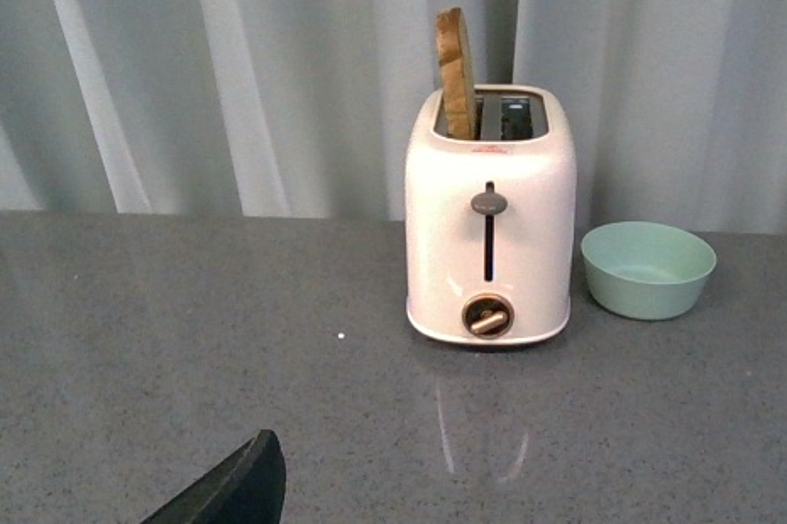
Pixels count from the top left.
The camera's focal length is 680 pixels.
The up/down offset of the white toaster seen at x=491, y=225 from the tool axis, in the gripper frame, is 11 cm down.
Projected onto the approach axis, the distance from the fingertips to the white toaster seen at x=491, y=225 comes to 36 cm.
